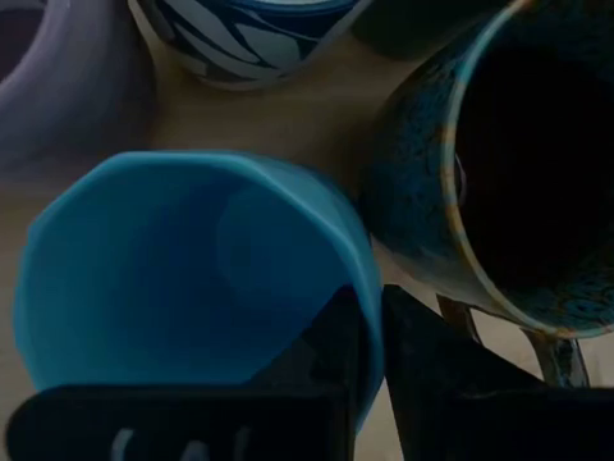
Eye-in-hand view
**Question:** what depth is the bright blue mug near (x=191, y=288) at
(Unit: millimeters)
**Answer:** 159 millimeters

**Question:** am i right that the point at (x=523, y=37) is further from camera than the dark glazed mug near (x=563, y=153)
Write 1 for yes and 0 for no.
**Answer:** 0

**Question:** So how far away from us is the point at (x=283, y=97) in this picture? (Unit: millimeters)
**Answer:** 202 millimeters

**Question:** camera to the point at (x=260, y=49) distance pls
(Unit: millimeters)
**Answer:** 115 millimeters

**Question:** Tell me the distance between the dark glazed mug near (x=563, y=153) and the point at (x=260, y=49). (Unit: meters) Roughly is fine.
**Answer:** 0.14 meters

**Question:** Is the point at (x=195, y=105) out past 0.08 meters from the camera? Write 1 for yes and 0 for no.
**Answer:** 1

